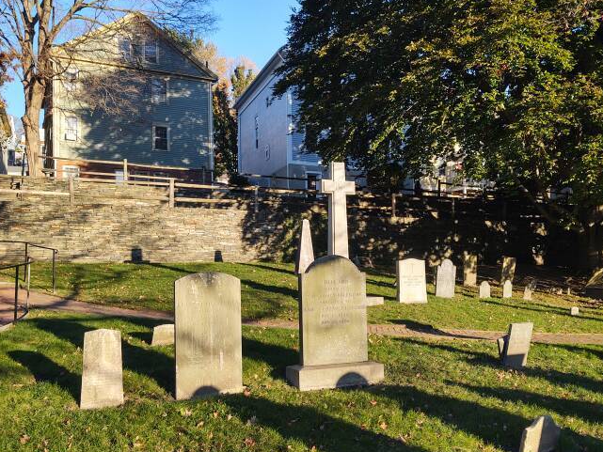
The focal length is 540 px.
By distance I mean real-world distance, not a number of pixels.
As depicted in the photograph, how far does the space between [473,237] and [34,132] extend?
69.5 feet

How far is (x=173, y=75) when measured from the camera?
34034 millimetres

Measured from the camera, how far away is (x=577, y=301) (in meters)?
17.6

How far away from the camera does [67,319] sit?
10620 mm

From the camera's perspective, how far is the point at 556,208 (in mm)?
19962

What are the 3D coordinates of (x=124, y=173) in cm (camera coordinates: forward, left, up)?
(2539, 814, 241)

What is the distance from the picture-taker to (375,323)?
458 inches

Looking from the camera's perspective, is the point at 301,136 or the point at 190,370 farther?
the point at 301,136

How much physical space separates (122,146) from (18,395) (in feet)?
93.1

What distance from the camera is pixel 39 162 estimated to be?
24955 mm

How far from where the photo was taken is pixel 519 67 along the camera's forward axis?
52.5 feet

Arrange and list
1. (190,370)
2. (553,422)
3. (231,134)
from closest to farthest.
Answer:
1. (553,422)
2. (190,370)
3. (231,134)

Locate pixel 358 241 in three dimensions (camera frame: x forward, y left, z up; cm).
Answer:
(2451, -260, -69)

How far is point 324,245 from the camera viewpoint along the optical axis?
79.4 ft

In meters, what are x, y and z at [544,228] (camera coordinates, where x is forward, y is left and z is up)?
(28.40, -12.83, -0.15)

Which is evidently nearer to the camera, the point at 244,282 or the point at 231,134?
the point at 244,282

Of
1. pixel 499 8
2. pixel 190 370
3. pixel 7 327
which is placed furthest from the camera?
pixel 499 8

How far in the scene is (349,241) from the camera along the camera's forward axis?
24425 millimetres

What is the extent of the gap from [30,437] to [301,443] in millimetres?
2697

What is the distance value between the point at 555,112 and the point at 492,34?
2899mm

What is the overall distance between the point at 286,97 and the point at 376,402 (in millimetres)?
29776

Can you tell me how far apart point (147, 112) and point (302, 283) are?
95.2ft
